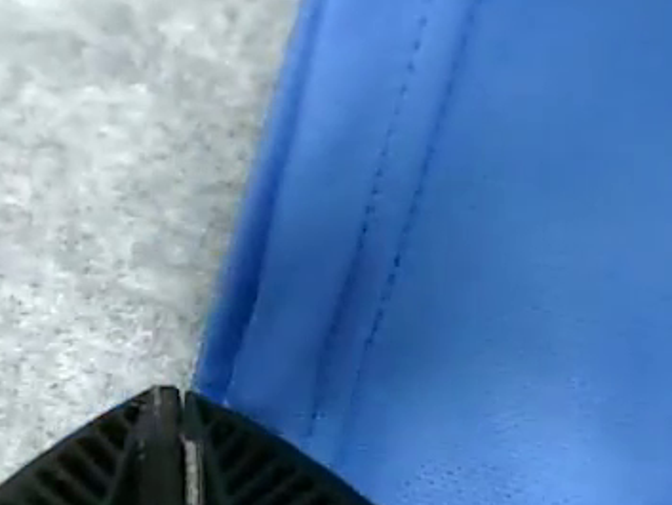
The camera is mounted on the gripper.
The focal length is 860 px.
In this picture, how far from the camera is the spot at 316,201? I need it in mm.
121 mm
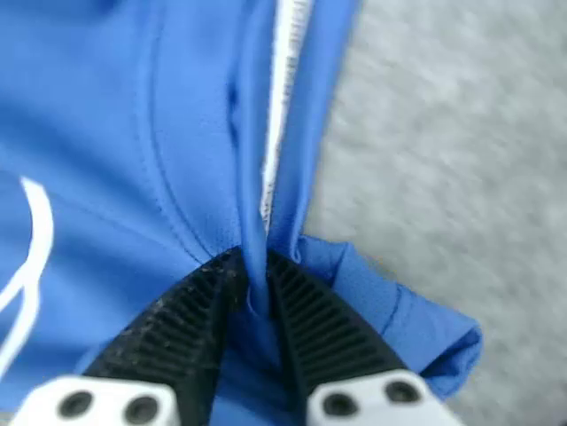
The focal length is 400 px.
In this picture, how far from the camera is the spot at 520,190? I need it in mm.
121 mm
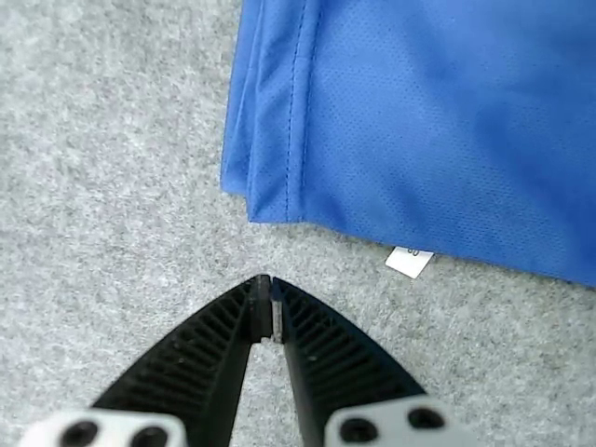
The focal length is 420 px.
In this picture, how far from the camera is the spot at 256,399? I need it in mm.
182 mm
